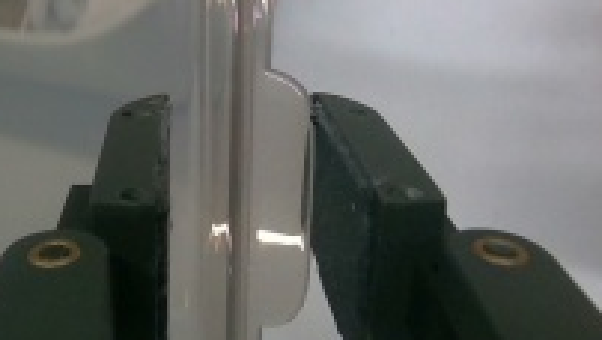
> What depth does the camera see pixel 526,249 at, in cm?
Roughly 7.9 centimetres.
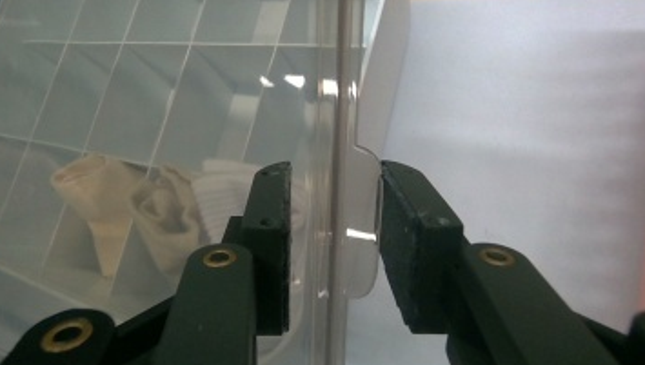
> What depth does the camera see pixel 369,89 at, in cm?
Roughly 18.1 centimetres.
